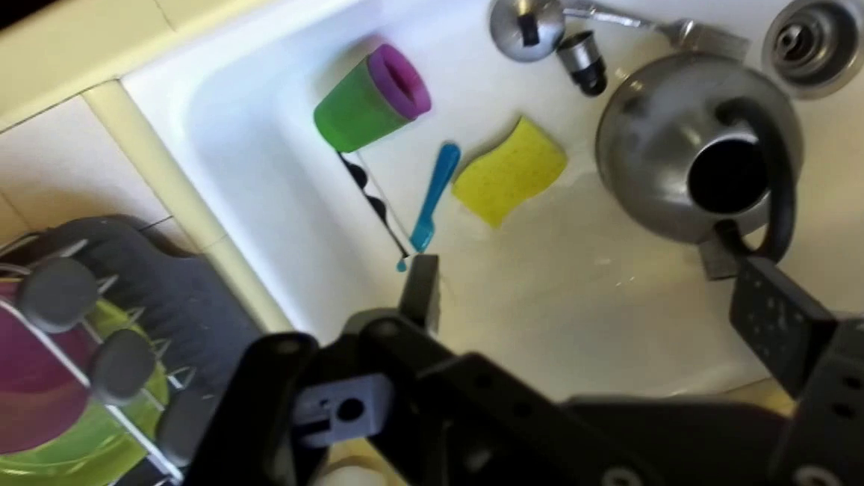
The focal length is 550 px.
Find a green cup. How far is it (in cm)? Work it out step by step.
Pixel: (349, 108)
Edge pixels: (329, 143), (415, 68)
Apparent span = √((415 - 329)² + (143 - 68)²) = 114 px
Real span ≈ 11.2 cm
Distance = focal length · real span / apparent span = 550 · 11.2 / 114 = 54.0 cm
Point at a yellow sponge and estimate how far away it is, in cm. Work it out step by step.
Pixel: (511, 172)
Edge pixels: (469, 210), (550, 138)
Apparent span = √((550 - 469)² + (210 - 138)²) = 108 px
Real span ≈ 11.8 cm
Distance = focal length · real span / apparent span = 550 · 11.8 / 108 = 60.1 cm
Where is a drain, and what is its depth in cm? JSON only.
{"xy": [818, 40], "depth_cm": 56.9}
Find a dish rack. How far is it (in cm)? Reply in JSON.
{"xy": [217, 302], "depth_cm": 45.2}
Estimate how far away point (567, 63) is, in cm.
53.7
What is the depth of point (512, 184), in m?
0.59
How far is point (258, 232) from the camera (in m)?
0.49
